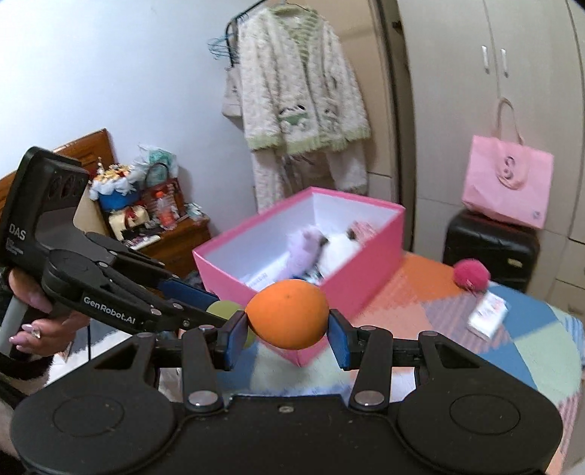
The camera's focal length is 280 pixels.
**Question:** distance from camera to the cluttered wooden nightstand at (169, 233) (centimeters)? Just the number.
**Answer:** 114.9

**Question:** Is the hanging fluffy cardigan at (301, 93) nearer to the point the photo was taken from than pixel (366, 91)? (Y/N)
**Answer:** Y

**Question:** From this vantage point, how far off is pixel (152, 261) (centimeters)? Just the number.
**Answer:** 23.9

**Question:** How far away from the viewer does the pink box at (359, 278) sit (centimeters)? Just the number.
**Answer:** 36.9

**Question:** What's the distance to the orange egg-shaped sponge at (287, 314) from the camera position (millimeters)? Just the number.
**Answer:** 127

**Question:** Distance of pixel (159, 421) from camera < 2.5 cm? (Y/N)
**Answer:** N

